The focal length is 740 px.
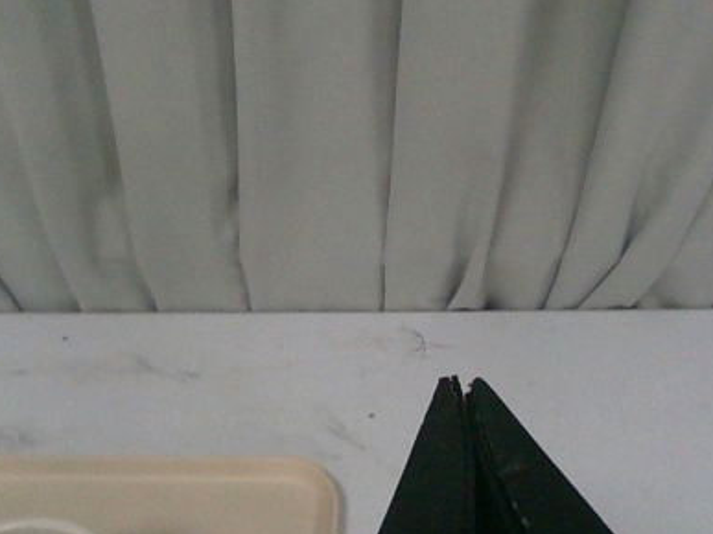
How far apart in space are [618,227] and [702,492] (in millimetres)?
171

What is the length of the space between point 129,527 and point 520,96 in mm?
329

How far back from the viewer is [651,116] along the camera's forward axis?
431 millimetres

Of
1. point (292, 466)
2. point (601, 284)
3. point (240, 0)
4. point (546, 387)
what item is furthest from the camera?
point (601, 284)

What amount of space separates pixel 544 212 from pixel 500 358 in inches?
4.22

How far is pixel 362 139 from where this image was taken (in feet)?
1.489

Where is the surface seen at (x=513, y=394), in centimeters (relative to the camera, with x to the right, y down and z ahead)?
(10.4, 8.4, 48.8)

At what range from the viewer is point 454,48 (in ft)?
1.324

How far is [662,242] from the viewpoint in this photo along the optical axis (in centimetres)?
49.3

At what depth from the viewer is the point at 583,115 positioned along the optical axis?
448mm

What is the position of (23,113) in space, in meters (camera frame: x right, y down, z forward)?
(-0.199, -0.092, 0.436)

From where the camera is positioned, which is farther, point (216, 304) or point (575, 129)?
point (216, 304)

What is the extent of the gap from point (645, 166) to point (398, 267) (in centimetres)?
17.9

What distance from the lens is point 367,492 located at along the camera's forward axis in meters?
0.426

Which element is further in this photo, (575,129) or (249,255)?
(249,255)

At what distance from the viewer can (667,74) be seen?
412 mm

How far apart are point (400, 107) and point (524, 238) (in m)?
0.139

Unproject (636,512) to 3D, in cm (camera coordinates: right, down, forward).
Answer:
(15.6, 13.7, 41.1)

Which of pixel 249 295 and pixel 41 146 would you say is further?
pixel 249 295

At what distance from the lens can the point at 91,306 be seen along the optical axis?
1.860 ft

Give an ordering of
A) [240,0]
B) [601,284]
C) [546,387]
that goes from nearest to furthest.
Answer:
[240,0] < [546,387] < [601,284]

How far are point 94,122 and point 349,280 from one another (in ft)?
0.670

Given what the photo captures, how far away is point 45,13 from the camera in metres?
0.404
